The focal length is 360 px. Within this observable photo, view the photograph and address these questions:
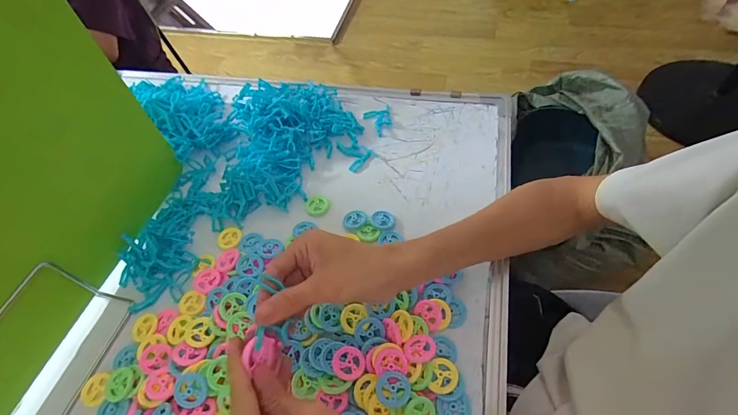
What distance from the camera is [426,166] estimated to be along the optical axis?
1.603 ft

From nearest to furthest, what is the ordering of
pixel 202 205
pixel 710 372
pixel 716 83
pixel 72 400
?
pixel 710 372
pixel 72 400
pixel 202 205
pixel 716 83

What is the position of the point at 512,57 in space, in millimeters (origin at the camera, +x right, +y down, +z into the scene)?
(559, -584, 1414)

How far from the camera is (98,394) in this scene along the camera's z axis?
350 mm

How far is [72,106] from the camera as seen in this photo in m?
0.391

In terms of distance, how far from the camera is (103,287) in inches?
16.55

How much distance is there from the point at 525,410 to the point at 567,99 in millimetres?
736

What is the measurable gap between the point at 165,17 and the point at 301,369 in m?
2.771

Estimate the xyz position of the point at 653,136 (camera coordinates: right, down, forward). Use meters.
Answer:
(0.867, -0.216, 1.105)

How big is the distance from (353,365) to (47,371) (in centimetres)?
31.6

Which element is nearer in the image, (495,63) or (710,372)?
(710,372)

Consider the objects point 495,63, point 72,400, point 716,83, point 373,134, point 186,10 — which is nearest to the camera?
point 72,400

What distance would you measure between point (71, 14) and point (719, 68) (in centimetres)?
158.7

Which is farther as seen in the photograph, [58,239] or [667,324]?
[58,239]

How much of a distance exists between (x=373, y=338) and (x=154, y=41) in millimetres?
1057

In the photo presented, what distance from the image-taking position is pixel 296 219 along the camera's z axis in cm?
45.3

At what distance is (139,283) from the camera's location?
1.356 ft

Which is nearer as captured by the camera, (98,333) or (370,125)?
(98,333)

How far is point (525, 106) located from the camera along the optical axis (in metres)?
0.885

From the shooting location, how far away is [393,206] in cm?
45.2

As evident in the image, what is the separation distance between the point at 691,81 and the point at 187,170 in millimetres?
1452

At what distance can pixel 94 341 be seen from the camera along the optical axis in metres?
0.387

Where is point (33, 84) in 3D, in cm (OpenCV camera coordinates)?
(-34.2, -12.5, 36.9)
